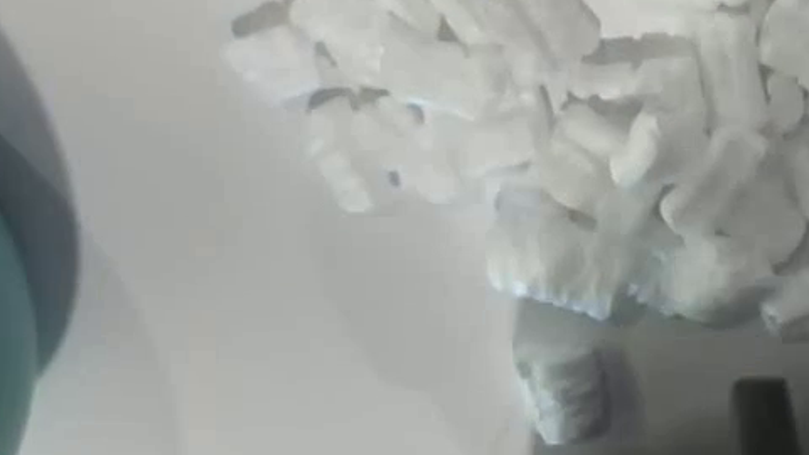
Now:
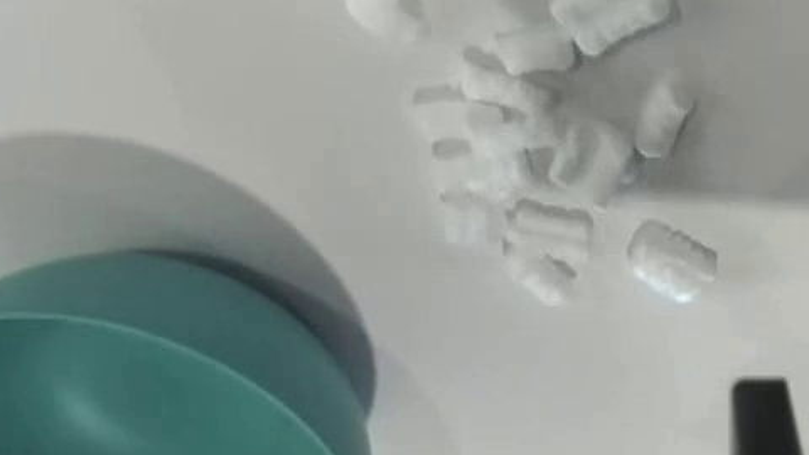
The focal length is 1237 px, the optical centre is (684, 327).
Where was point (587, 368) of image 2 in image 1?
[396, 323]
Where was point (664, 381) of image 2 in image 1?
[503, 364]
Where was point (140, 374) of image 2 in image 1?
out of view
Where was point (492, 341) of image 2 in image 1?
[267, 255]
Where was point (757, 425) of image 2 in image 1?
on the gripper
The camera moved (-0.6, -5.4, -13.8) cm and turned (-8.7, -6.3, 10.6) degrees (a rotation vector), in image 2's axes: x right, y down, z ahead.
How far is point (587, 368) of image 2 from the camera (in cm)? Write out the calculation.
In image 1: (396, 323)
Lens distortion: small
Without the rotation = (396, 323) rotated by (8.7, 6.3, -10.6) degrees = (521, 177)
Disparity in y = 177 - 368 = -191 px
Pixels from centre = 177 - 327 = -150 px
Depth = (focal length * move down - pixels from centre * move ahead) / disparity = (1237 * (-5.4) - (-150) * (-13.8)) / (-191) = (-6679.8 - 2070) / (-191) = -8749.8 / (-191) = 45.8 cm
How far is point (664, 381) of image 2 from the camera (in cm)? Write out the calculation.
In image 1: (503, 364)
Lens distortion: small
Without the rotation = (503, 364) rotated by (8.7, 6.3, -10.6) degrees = (632, 197)
Disparity in y = 197 - 381 = -184 px
Pixels from centre = 197 - 327 = -130 px
Depth = (focal length * move down - pixels from centre * move ahead) / disparity = (1237 * (-5.4) - (-130) * (-13.8)) / (-184) = (-6679.8 - 1794) / (-184) = -8473.8 / (-184) = 46.1 cm
